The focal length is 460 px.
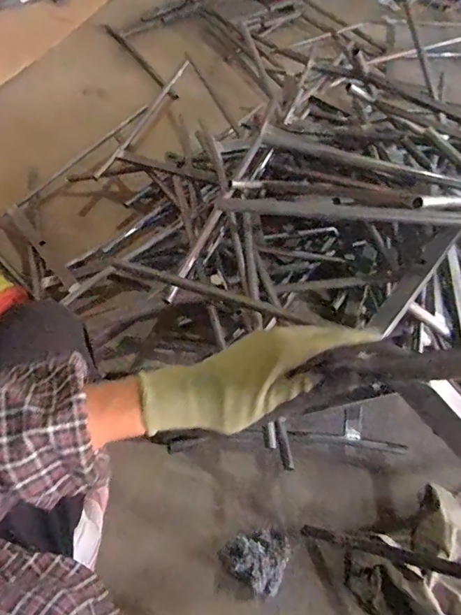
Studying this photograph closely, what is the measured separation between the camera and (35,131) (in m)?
1.863

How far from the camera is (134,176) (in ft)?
4.489

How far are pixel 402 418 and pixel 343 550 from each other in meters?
0.375

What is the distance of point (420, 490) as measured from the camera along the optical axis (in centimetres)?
89.3

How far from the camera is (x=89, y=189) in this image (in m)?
1.351

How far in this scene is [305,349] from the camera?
0.358 metres

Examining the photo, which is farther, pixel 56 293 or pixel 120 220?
pixel 120 220

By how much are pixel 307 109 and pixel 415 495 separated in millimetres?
1036

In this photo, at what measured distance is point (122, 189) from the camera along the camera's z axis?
1379 mm

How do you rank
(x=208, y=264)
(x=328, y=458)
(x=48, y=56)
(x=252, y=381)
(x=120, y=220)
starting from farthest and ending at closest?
(x=48, y=56) > (x=120, y=220) > (x=208, y=264) > (x=328, y=458) > (x=252, y=381)

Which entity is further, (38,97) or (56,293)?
(38,97)

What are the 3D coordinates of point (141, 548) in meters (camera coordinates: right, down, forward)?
(-0.162, 0.439, 0.840)

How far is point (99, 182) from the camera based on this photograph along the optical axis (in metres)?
1.374

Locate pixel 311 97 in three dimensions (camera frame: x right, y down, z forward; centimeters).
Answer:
(23.5, -61.2, 134.6)

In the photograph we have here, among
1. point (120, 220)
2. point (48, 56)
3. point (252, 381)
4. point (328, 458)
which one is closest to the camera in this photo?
point (252, 381)

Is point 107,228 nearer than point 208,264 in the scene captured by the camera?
No

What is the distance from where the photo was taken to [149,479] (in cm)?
90.2

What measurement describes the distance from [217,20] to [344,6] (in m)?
0.778

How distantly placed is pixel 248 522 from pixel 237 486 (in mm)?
68

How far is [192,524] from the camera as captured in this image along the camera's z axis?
2.846 feet

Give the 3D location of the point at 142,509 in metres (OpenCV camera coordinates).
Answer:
(-0.166, 0.383, 0.876)

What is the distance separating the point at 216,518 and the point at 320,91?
3.914 ft

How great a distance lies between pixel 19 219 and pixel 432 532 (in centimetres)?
117.8
